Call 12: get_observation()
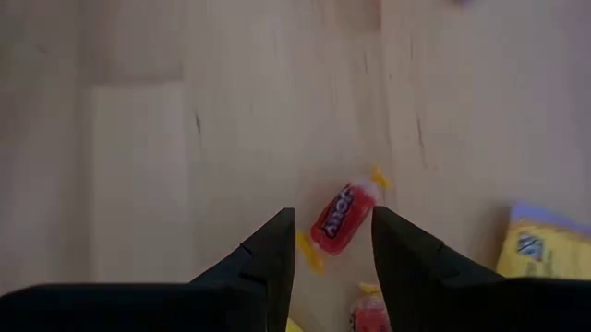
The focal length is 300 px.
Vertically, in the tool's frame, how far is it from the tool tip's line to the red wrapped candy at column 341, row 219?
1cm down.
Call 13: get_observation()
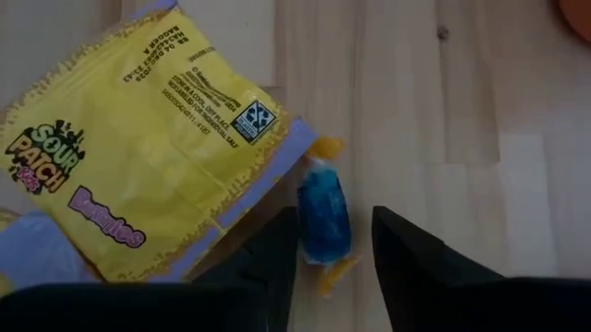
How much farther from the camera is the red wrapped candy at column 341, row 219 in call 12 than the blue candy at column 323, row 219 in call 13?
2cm.
